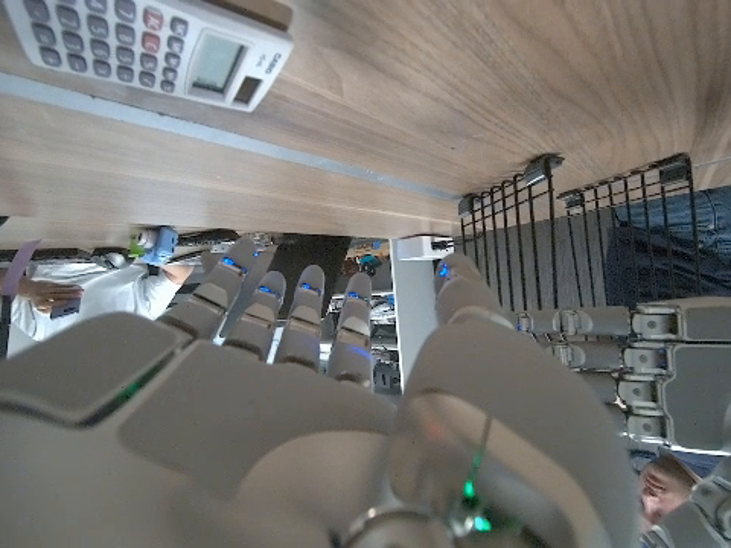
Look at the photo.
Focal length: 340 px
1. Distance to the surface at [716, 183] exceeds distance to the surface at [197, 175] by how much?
9.2 inches
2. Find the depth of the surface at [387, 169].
12.1 inches
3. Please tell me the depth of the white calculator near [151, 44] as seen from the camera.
5.0 inches
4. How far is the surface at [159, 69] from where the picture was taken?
5.5 inches
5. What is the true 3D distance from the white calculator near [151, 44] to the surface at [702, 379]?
12.8 inches
